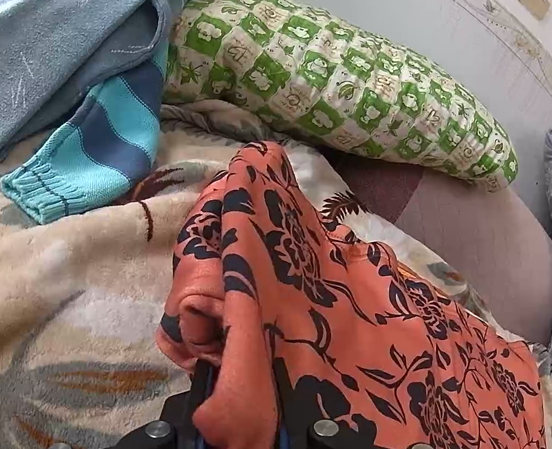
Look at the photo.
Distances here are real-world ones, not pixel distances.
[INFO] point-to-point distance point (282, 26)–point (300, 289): 30.9 centimetres
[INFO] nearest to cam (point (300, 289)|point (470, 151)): point (300, 289)
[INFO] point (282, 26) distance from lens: 32.5 centimetres
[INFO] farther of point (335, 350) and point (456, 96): point (456, 96)
